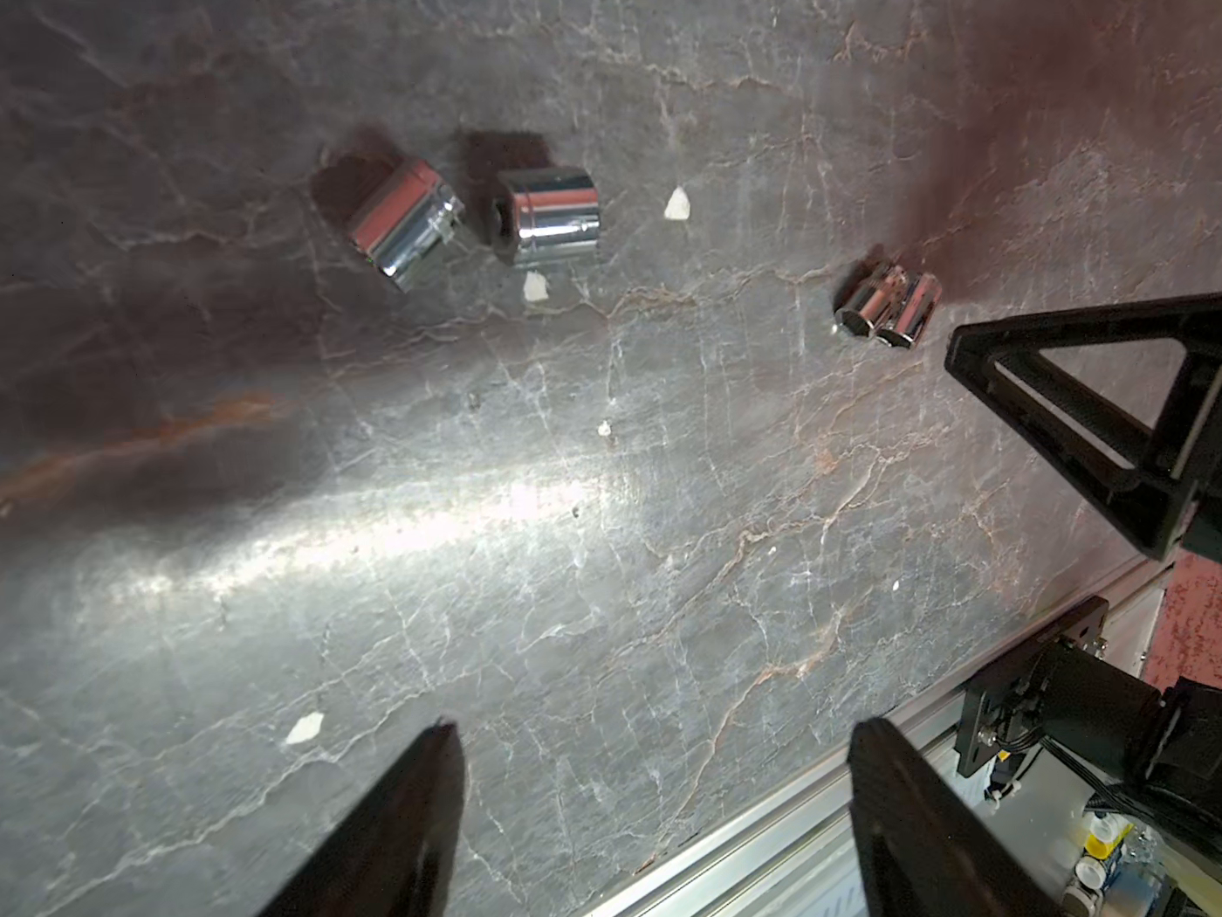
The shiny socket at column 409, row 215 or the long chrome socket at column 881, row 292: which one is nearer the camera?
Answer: The shiny socket.
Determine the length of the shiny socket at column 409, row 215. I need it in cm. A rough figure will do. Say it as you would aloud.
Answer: Two centimetres.
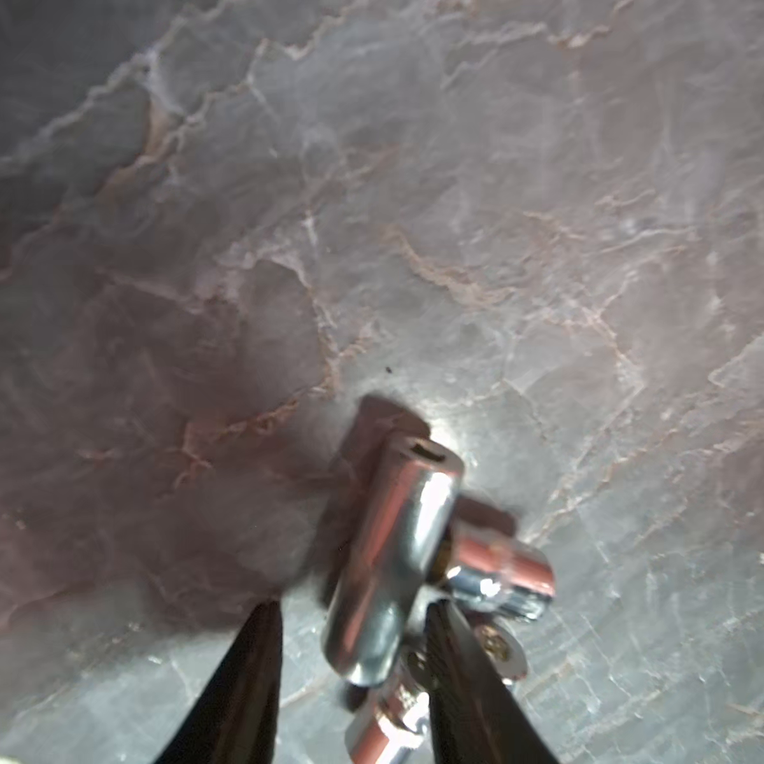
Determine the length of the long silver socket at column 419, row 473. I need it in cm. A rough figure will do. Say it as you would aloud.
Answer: Five centimetres.
